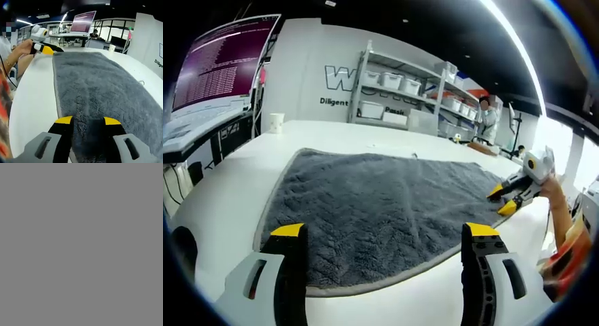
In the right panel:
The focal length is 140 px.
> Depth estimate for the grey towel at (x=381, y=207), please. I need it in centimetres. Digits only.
20.5
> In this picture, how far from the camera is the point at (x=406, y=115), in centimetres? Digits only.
295.4
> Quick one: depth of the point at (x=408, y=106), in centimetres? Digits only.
298.2
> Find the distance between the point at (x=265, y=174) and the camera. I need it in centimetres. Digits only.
21.4
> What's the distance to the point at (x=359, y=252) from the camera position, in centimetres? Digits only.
12.4
